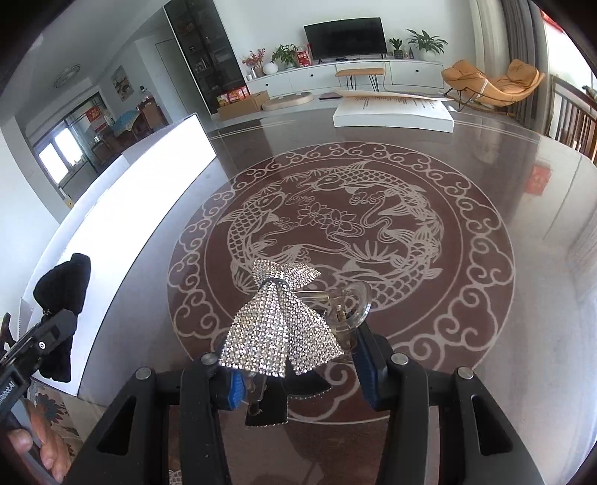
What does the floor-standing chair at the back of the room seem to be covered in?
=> Tan leather or something like it
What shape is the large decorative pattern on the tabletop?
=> Round, like a circle
Is the rhinestone bow hair clip seen at 280,329 out past 50 mm from the camera? (Y/N)
=> Y
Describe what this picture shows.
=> A gripper holds a sparkly bow hair clip over a dark, patterned tabletop, with a living room containing a TV, plants and a tan chair in the background.
